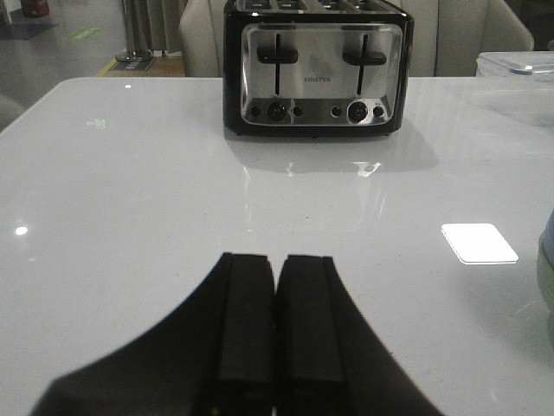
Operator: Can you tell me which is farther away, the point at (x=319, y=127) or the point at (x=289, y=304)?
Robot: the point at (x=319, y=127)
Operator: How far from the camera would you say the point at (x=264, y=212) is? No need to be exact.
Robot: 46 cm
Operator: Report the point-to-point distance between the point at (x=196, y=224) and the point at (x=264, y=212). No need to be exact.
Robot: 7 cm
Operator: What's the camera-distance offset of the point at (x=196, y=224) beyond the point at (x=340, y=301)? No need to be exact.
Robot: 35 cm
